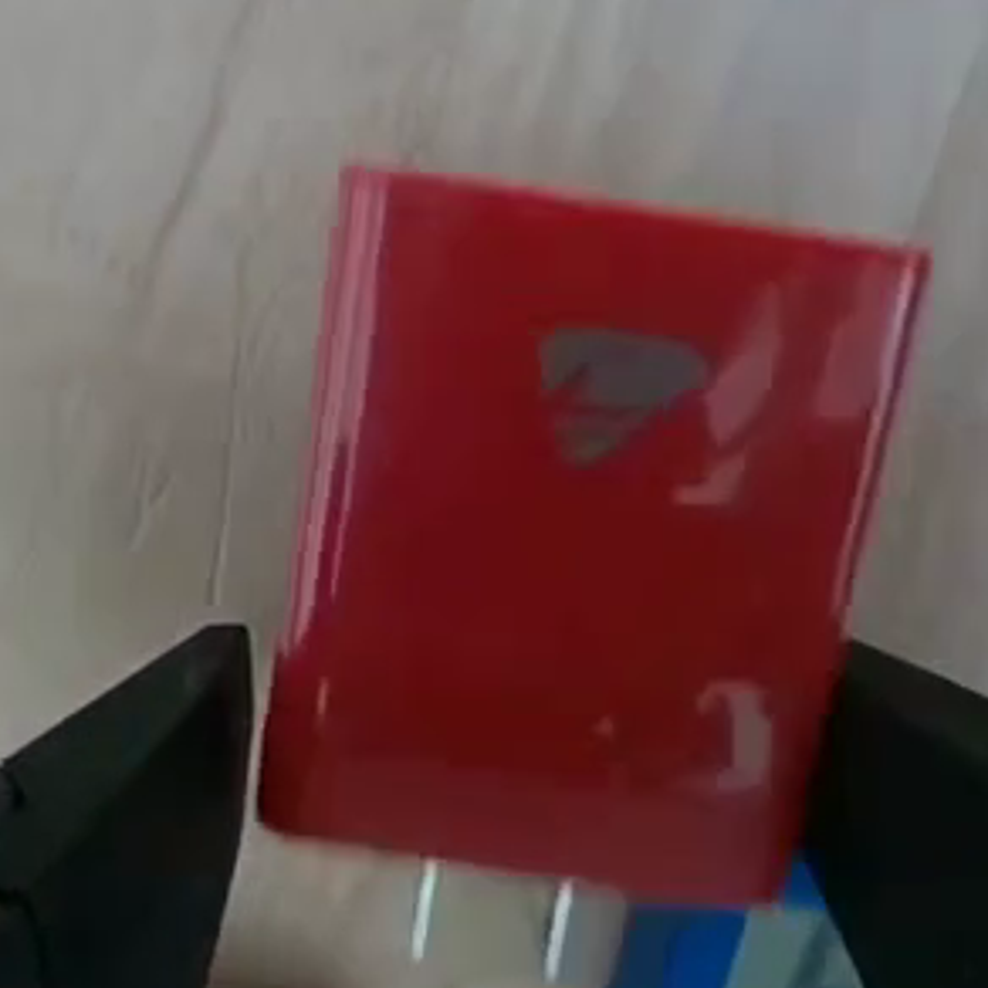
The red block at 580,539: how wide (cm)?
4.2 centimeters
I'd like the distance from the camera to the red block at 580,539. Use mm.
84 millimeters
